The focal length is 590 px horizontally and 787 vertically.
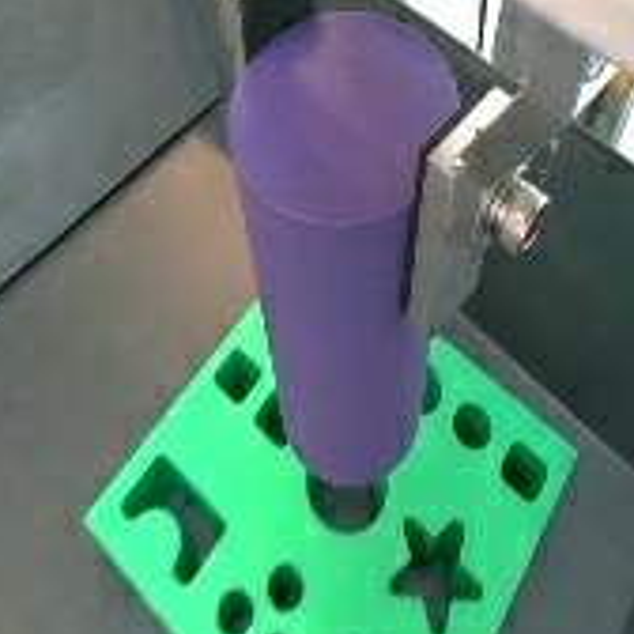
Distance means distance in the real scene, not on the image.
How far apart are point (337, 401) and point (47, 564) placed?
332 mm

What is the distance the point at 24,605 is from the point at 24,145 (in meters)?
0.290

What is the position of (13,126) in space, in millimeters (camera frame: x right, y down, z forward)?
(-262, -124, 510)

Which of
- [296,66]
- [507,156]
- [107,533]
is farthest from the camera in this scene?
[107,533]

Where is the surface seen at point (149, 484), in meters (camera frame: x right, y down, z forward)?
(-0.113, 0.085, 0.395)

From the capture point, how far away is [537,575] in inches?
15.91

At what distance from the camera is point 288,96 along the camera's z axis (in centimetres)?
13.0

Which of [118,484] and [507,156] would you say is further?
[118,484]

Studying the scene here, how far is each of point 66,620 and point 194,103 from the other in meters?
0.374

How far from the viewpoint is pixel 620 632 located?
1.270 feet

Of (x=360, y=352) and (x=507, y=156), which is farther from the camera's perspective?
(x=360, y=352)

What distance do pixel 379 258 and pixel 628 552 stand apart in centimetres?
37.9

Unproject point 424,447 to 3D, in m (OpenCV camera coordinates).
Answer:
(0.072, 0.065, 0.392)

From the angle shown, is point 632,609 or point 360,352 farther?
point 632,609

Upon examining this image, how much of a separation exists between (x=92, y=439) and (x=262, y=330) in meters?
0.146

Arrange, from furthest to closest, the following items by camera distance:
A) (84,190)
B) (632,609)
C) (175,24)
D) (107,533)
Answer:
(175,24)
(84,190)
(632,609)
(107,533)

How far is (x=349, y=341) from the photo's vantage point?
0.143 m

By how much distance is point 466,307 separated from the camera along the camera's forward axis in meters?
0.491

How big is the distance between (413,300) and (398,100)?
0.034m

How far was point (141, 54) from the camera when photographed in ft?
1.857

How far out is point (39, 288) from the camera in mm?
508

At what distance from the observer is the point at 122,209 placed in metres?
0.545

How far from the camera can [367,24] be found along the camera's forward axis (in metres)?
0.138
